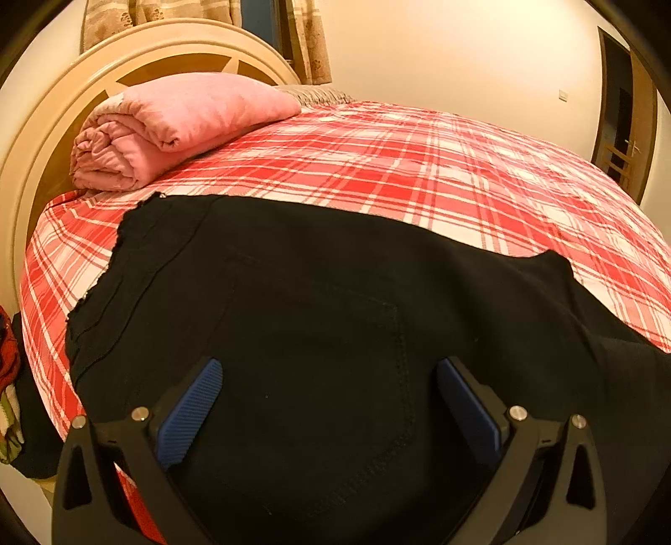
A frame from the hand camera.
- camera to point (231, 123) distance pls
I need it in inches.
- 16.6 in
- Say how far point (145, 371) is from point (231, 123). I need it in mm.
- 507 mm
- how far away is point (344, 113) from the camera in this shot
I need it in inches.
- 27.0 in
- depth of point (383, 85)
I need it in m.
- 1.366 m
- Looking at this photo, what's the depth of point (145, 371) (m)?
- 0.097 m
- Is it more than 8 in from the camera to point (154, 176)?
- yes
